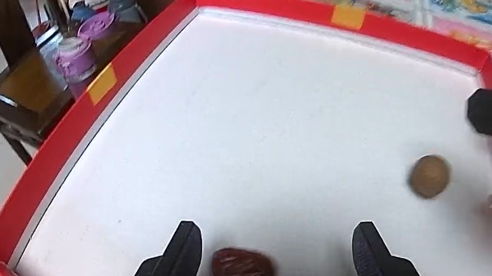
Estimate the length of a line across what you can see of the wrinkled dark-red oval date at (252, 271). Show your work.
Actual size ≈ 2.7 cm
Edge pixels: (210, 266), (277, 274)
Apparent size = √((277 − 210)² + (274 − 266)²) = 67 px
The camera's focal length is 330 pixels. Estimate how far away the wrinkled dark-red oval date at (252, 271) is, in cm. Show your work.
Depth = focal length × actual size ÷ apparent size = 330 × 2.7 ÷ 67 = 13.3 cm
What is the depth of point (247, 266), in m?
0.13
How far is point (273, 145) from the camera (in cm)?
18.5
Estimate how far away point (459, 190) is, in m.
0.17
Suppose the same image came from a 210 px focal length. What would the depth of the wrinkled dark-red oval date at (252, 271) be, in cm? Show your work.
Depth = focal length × actual size ÷ apparent size = 210 × 2.7 ÷ 67 = 8.5 cm
